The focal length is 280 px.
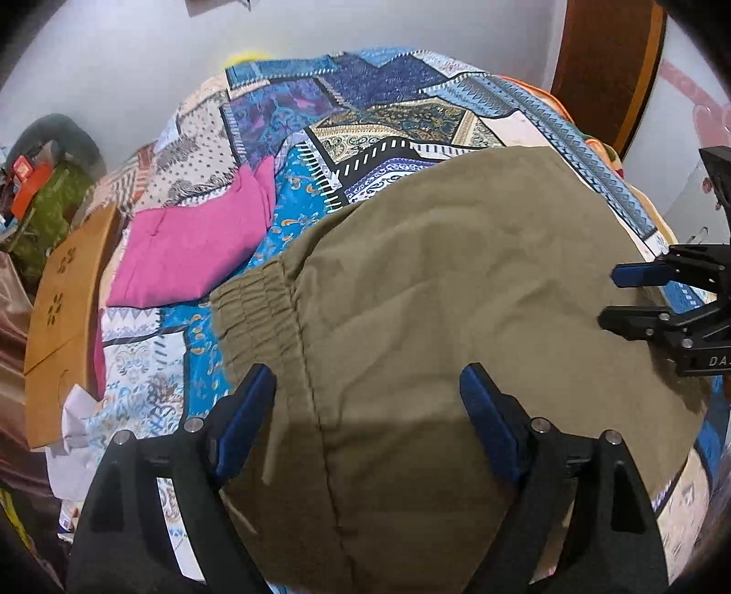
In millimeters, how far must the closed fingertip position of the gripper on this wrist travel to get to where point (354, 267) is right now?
48

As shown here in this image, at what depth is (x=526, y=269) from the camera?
14.3 cm

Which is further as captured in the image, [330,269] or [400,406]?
[330,269]

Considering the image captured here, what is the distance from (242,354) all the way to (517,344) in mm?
129

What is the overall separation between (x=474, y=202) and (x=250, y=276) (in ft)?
0.480

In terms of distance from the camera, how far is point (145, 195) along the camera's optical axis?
34.6cm

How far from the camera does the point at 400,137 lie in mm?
240

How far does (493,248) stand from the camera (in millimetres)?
149

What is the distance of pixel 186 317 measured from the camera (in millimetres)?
257

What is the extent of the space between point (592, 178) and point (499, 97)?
201 millimetres

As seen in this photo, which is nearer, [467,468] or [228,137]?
[467,468]

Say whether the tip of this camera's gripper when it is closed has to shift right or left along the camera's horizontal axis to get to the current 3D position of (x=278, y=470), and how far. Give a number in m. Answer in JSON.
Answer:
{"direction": "left", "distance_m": 0.033}

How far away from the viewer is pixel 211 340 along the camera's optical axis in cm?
24.2

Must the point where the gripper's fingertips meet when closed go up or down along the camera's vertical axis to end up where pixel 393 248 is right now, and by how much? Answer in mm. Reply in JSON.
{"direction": "up", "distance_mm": 58}

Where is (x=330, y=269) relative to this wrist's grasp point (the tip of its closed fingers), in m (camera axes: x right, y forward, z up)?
(-0.018, 0.007, 0.047)

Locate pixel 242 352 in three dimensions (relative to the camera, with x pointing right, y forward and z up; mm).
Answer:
(-57, 117, -26)

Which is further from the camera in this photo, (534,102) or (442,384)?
(534,102)

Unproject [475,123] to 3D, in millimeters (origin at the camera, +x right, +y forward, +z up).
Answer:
(146, 308, 231)

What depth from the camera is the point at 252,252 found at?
0.797ft

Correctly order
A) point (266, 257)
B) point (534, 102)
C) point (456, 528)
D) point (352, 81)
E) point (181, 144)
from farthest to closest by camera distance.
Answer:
point (352, 81) → point (181, 144) → point (534, 102) → point (266, 257) → point (456, 528)

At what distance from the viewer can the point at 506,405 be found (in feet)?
0.253

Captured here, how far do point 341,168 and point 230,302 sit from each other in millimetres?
167

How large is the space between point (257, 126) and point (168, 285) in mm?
325

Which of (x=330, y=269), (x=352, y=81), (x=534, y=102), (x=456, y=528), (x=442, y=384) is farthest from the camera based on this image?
(x=352, y=81)

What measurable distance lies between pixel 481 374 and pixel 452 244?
77 mm

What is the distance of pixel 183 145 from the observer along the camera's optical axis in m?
0.379

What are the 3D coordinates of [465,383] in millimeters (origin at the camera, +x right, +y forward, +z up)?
(37, 99, -34)
